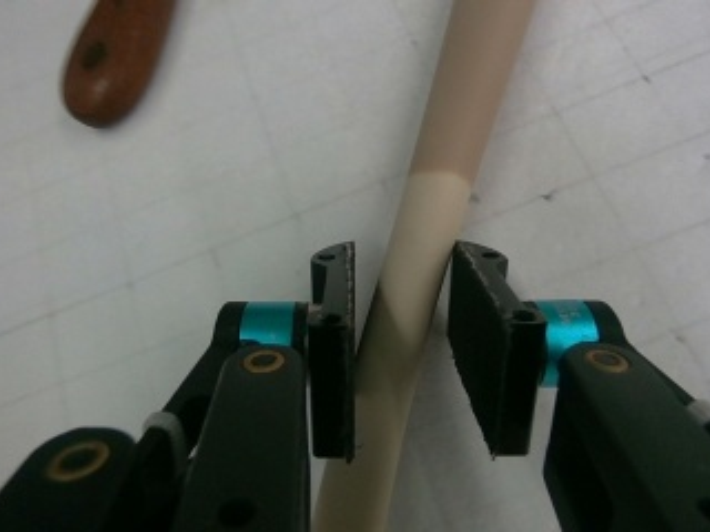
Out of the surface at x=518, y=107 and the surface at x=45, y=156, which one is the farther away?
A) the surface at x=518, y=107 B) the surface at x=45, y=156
B
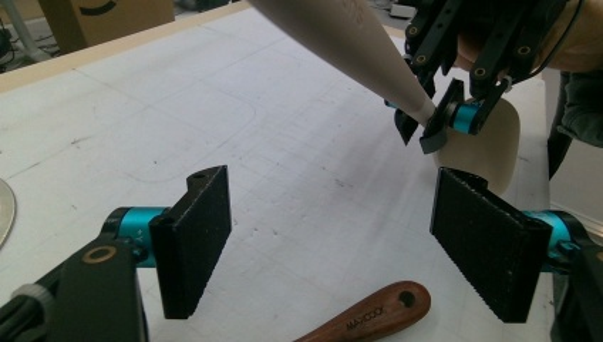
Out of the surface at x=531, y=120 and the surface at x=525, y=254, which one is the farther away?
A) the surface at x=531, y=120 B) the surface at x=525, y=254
A
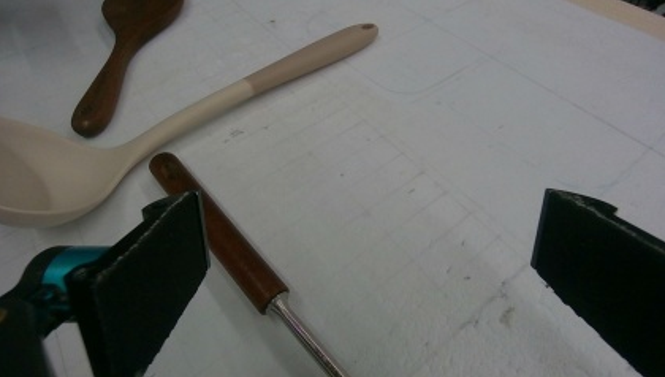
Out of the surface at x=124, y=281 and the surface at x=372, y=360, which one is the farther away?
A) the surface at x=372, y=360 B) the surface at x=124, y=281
A
